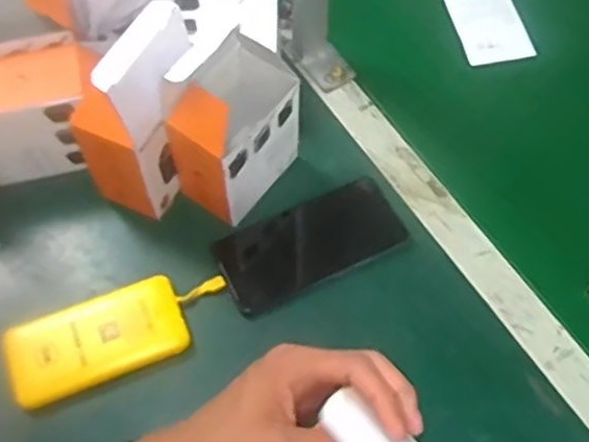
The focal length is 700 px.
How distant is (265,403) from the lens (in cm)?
40.8

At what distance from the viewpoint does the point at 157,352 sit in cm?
54.5

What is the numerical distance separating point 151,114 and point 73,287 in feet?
0.544

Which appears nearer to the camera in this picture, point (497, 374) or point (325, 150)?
point (497, 374)

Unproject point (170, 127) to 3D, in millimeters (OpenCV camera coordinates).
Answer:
(-97, -73, 542)

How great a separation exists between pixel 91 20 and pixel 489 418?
0.500 meters

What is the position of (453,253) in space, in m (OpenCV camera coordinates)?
(0.137, 0.028, 0.606)

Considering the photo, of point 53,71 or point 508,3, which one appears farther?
point 508,3

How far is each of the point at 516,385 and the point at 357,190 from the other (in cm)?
20.8

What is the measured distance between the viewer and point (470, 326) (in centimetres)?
57.8

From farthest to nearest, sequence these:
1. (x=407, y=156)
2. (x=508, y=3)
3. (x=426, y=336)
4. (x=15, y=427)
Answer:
1. (x=508, y=3)
2. (x=407, y=156)
3. (x=426, y=336)
4. (x=15, y=427)

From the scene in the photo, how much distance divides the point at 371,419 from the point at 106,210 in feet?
1.108

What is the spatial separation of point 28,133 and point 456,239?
373 millimetres

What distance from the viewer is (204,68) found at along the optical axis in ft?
1.809

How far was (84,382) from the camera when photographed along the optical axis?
0.531m

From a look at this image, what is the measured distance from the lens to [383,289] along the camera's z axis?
1.910ft

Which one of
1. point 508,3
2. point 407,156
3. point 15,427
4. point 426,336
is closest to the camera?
point 15,427

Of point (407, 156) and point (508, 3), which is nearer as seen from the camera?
point (407, 156)

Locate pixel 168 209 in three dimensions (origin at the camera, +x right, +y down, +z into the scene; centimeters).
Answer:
(-11.1, -1.1, 61.4)

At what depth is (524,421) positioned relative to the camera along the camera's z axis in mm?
541

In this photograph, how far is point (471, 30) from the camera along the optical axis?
28.64 inches

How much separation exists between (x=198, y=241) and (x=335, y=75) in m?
0.223

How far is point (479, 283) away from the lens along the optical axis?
0.594 meters
